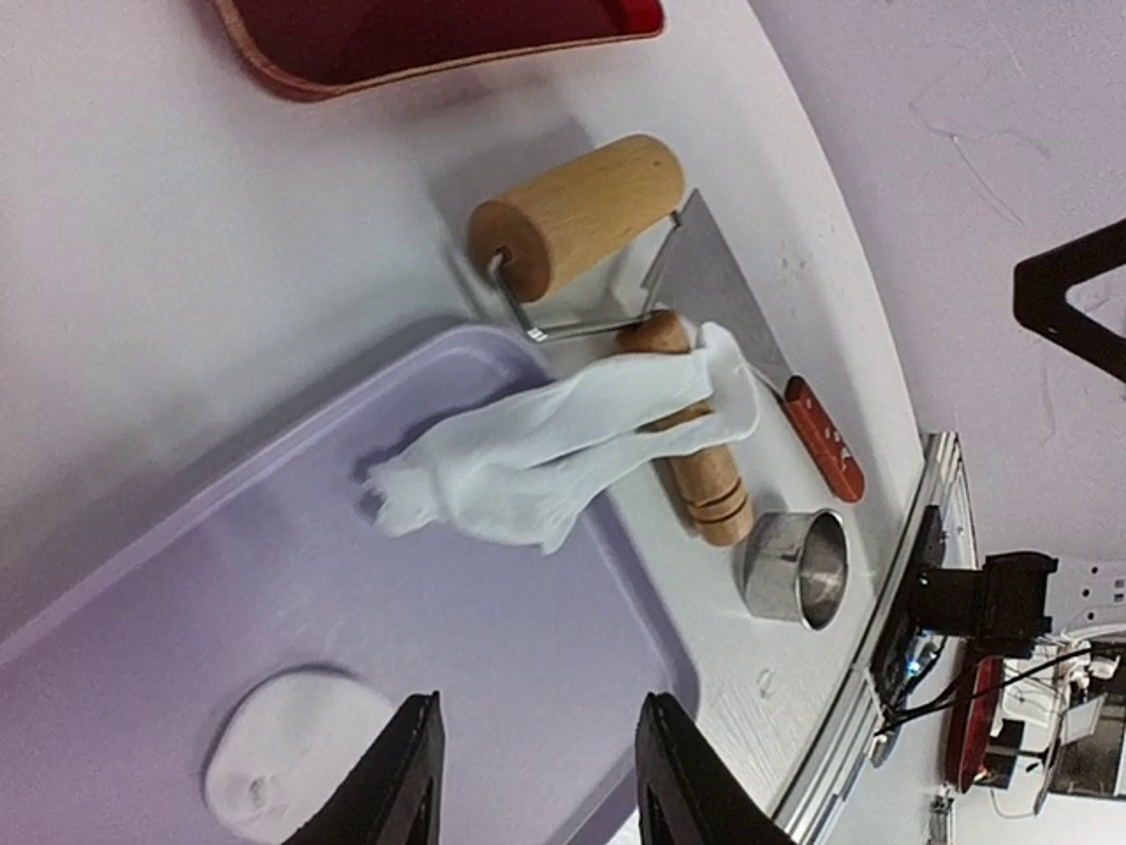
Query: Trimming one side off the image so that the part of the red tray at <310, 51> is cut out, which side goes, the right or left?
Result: left
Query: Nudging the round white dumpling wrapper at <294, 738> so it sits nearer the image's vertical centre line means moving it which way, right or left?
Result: right
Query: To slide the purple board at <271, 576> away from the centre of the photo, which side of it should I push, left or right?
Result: right
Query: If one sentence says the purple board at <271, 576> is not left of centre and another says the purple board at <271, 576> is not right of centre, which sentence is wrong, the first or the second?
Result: the first
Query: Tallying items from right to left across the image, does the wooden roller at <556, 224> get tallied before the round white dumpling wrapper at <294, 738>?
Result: yes
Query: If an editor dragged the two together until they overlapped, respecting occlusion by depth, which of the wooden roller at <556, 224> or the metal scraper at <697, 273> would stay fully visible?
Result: the wooden roller
